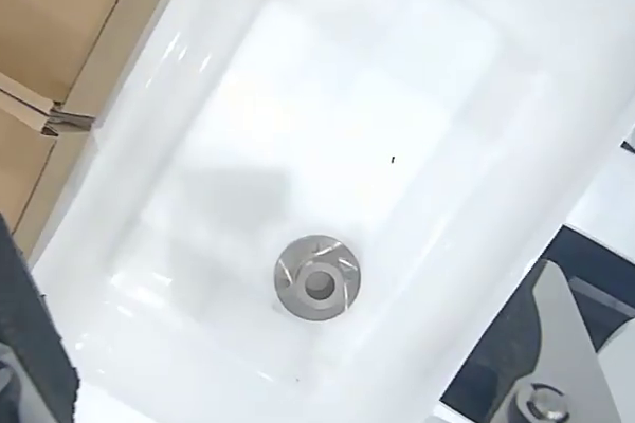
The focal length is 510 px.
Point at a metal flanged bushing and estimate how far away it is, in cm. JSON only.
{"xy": [316, 276], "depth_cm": 31.9}
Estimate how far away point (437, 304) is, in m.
0.34
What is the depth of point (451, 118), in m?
0.32
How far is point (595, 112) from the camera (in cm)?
32.4
